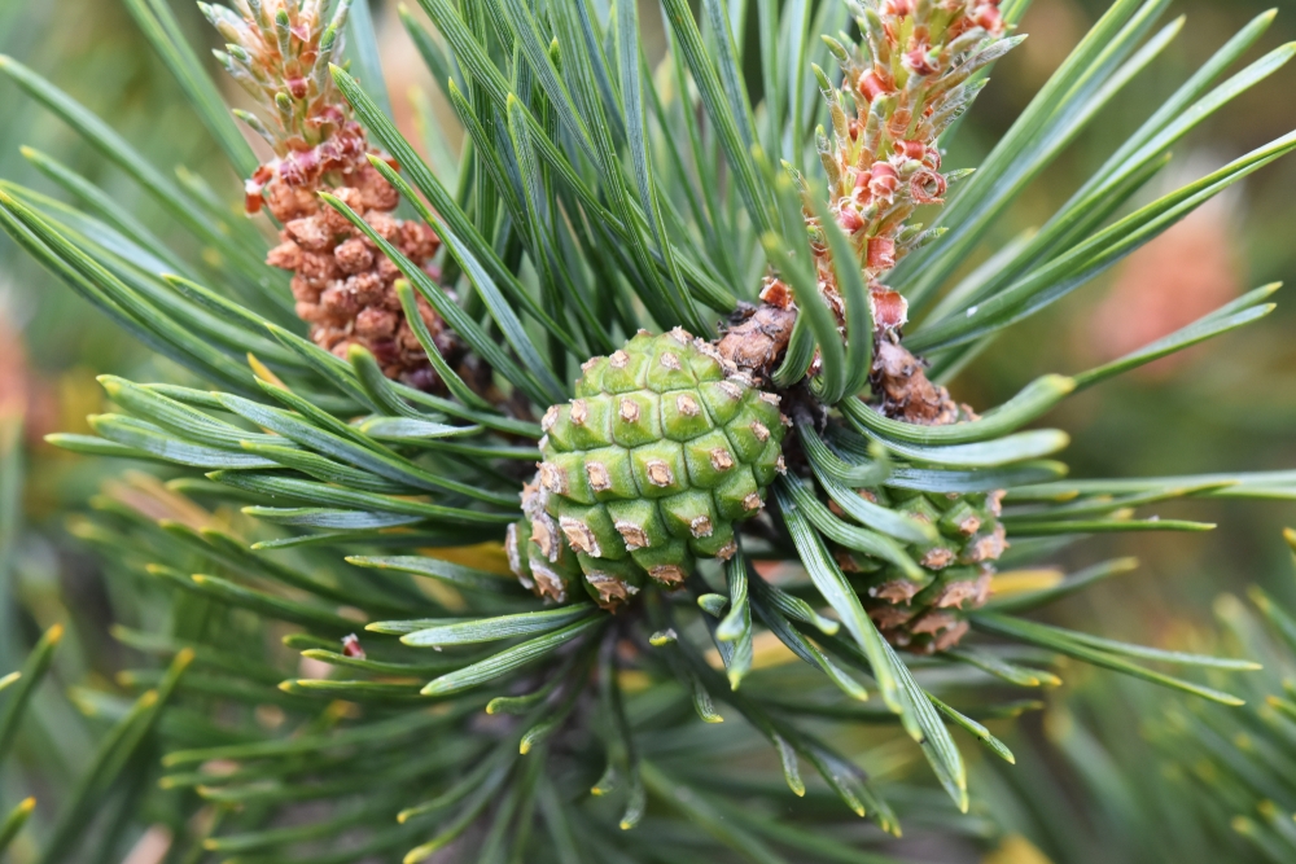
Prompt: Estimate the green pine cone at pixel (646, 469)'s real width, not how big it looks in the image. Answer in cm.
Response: Approximately 2.1 centimetres.

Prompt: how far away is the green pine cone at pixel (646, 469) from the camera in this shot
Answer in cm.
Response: Approximately 13.0 centimetres.

